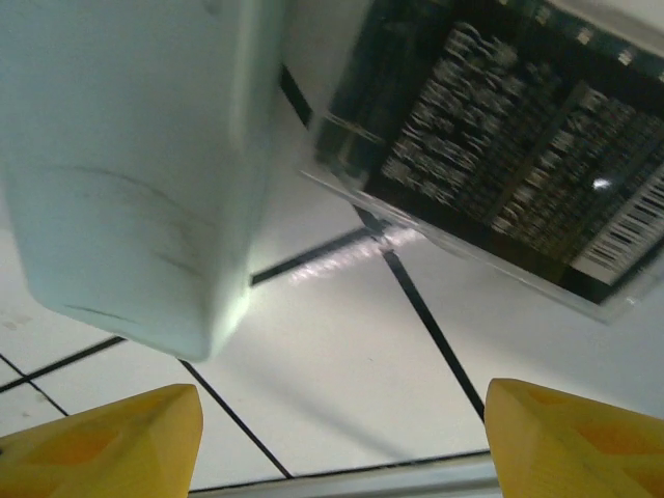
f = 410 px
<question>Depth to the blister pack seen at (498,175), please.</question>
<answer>Approximately 8.9 cm.</answer>
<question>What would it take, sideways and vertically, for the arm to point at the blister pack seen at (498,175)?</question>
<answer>Right: 3.4 cm and up: 4.8 cm.</answer>
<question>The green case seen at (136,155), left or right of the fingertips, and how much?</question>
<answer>Left: 4.8 cm.</answer>
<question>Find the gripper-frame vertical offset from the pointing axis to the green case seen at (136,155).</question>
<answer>Up: 5.0 cm.</answer>
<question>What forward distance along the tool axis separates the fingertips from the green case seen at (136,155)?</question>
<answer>Approximately 2.7 cm.</answer>
